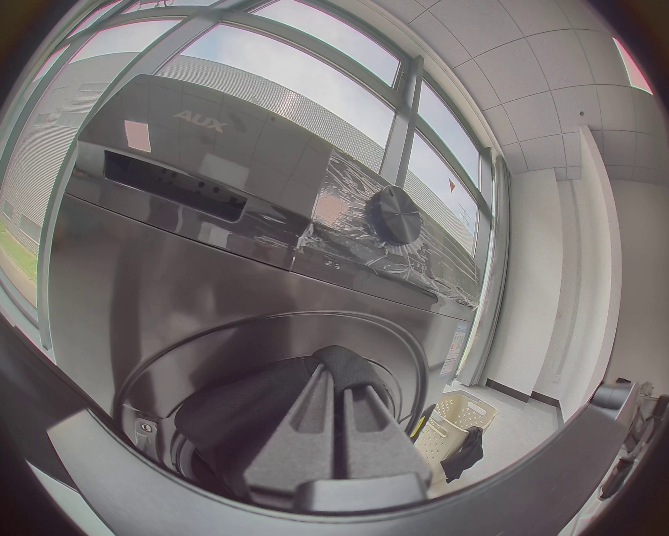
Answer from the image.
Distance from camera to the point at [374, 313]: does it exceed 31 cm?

No.

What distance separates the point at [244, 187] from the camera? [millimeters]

Approximately 103 mm.

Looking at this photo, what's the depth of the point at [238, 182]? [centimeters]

Around 10.1 cm.

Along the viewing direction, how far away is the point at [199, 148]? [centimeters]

I'd say 8.8 cm.

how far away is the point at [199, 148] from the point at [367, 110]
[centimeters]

The distance is about 131.3 cm.

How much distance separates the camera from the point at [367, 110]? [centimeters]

Somewhere near 94.1 cm.

